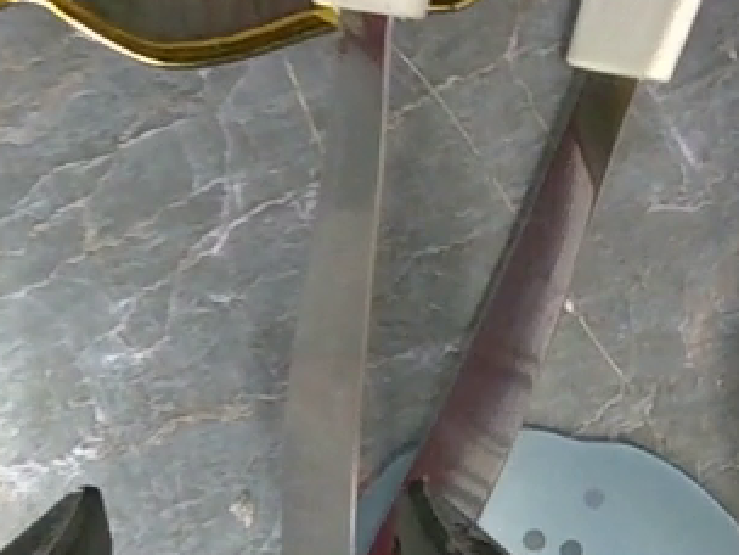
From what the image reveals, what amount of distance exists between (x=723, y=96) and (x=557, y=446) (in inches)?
2.75

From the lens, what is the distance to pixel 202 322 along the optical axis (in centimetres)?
19.8

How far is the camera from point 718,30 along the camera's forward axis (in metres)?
0.200

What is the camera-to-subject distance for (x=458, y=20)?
0.197 m

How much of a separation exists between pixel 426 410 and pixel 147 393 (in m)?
0.054

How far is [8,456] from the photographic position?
0.198 meters

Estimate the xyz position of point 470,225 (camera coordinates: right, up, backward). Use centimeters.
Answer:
(1.8, 0.9, -19.9)

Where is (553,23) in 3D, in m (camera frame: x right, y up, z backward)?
(0.032, 0.045, -0.198)

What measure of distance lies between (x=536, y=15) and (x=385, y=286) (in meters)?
0.055

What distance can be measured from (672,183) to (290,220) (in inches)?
2.75

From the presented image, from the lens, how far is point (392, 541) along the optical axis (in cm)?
20.2

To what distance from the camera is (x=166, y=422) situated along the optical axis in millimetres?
199

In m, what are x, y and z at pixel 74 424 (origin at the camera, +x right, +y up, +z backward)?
(-0.057, -0.028, -0.198)

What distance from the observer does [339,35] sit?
0.195 metres

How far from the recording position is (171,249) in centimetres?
19.7

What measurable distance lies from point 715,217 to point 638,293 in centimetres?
1.9

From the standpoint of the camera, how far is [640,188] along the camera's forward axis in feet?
0.658
